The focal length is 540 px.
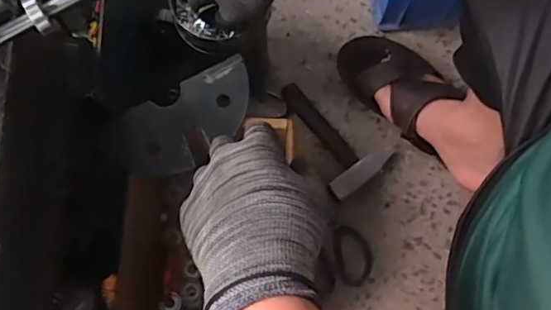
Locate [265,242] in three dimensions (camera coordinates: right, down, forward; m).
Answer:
(-0.006, 0.050, 0.311)

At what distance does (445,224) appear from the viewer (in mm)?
810

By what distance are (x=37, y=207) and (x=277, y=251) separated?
0.889 feet

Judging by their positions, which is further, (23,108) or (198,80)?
(198,80)

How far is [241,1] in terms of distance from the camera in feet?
1.911

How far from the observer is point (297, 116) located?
2.759ft

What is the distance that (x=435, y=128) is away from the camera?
76.5cm

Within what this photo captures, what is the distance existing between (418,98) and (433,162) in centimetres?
11.3

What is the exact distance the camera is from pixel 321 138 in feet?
2.746

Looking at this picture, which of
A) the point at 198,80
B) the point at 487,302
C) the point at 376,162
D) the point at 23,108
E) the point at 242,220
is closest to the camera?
the point at 242,220

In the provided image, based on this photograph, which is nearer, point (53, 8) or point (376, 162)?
point (53, 8)

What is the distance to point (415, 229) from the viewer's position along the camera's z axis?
0.811 m

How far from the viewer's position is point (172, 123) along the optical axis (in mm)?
625

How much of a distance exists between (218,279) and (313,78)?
0.591 metres

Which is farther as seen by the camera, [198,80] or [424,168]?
[424,168]

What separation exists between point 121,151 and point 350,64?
387 mm

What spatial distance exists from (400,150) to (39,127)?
1.766 ft

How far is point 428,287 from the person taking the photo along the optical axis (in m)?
0.790

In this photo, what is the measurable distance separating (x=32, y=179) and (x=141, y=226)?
11.66 inches

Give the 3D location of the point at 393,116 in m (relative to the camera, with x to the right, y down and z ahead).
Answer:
(0.176, -0.058, 0.805)

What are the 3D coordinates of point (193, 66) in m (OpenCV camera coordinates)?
(-0.128, -0.137, 0.837)

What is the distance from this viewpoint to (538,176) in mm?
369

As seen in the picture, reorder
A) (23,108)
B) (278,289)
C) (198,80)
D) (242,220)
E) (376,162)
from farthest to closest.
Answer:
(376,162)
(198,80)
(23,108)
(242,220)
(278,289)
